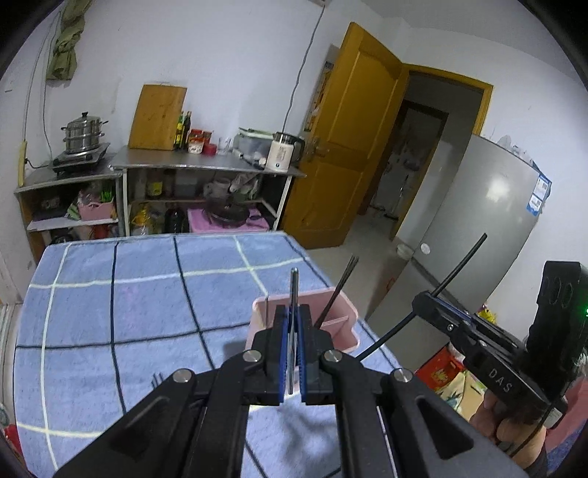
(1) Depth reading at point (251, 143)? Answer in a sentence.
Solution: The camera is separated from point (251, 143) by 4.4ft.
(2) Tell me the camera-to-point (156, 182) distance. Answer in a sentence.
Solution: From the lens, point (156, 182) is about 4.1ft away.
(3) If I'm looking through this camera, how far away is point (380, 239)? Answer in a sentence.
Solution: The depth of point (380, 239) is 9.4ft.
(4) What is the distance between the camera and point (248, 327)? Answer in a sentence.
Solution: Relative to the camera, point (248, 327) sits at a depth of 1.3ft.
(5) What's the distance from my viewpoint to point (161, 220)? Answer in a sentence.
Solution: The distance between the lens and point (161, 220) is 4.7ft.
